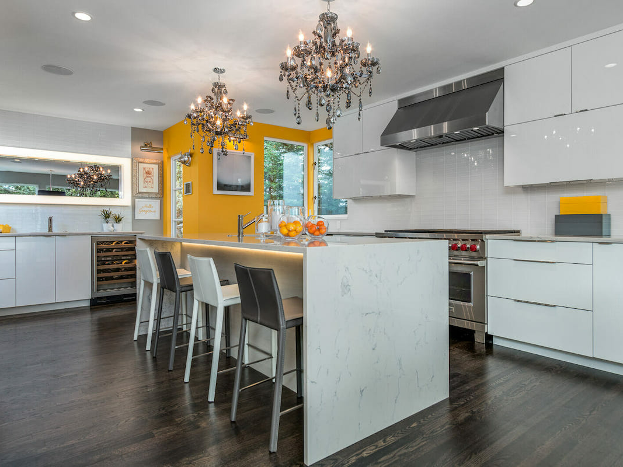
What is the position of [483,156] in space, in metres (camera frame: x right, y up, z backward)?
(1.80, 0.81, -4.20)

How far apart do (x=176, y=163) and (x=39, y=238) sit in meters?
2.26

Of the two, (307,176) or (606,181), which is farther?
(307,176)

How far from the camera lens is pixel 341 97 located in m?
4.97

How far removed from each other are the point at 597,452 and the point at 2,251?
5.78 m

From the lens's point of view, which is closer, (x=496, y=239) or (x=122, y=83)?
(x=496, y=239)

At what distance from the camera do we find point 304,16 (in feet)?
9.86

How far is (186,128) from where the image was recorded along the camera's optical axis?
5.95 meters

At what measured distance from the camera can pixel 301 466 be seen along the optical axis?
1.76 m

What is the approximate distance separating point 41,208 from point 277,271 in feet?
15.7

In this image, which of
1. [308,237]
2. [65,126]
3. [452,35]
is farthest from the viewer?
[65,126]

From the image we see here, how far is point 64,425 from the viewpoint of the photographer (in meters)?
2.12

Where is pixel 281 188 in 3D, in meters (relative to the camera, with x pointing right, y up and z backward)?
(-0.49, 0.74, -6.59)

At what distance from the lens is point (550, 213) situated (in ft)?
12.1

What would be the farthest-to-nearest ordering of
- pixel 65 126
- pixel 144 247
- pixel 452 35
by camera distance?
pixel 65 126 > pixel 144 247 > pixel 452 35

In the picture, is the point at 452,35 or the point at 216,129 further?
the point at 216,129

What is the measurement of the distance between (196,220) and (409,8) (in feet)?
12.9

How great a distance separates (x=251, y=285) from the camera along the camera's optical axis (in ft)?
6.61

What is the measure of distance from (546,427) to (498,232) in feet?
6.67

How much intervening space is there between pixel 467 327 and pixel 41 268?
4.94 m

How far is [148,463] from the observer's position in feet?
5.84

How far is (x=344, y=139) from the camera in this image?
5.43 metres

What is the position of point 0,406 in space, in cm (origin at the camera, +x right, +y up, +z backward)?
(-179, -100, -236)
